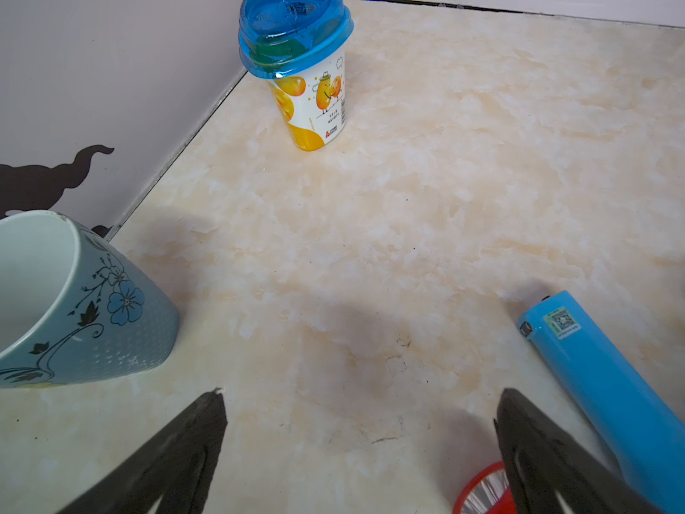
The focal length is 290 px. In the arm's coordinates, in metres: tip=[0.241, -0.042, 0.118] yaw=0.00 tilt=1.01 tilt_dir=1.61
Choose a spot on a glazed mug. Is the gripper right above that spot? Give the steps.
Glazed mug: pixel (53, 313)
Going straight down, the gripper lands at: (366, 420)
Error right in the image ≈ -0.137 m
Error up in the image ≈ 0.038 m
Image right, in the arm's axes = (cos(yaw), sin(yaw)) = (cos(0.00), sin(0.00)) = (1.000, 0.000)
Image up, in the arm's axes = (-sin(yaw), cos(yaw)) = (0.000, 1.000)
Move = error right × image right + error up × image up = -0.137 × (1.000, 0.000) + 0.038 × (0.000, 1.000) = (-0.137, 0.038) m
Goal = tip + move = (0.241, -0.042) + (-0.137, 0.038) = (0.104, -0.004) m
Distance to move = √((-0.137)² + 0.038²) = 0.142 m
Lined up (within 0.02 m)? 0.142 ≥ 0.02, so no
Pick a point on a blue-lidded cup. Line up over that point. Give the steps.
Blue-lidded cup: pixel (293, 36)
Going straight down, the gripper lands at: (366, 420)
Error right in the image ≈ -0.045 m
Error up in the image ≈ 0.233 m
Image right, in the arm's axes = (cos(yaw), sin(yaw)) = (cos(0.00), sin(0.00)) = (1.000, 0.000)
Image up, in the arm's axes = (-sin(yaw), cos(yaw)) = (0.000, 1.000)
Move = error right × image right + error up × image up = -0.045 × (1.000, 0.000) + 0.233 × (0.000, 1.000) = (-0.045, 0.233) m
Goal = tip + move = (0.241, -0.042) + (-0.045, 0.233) = (0.196, 0.191) m
Distance to move = √((-0.045)² + 0.233²) = 0.237 m
Already lined up (within 0.02 m)? 0.237 ≥ 0.02, so no
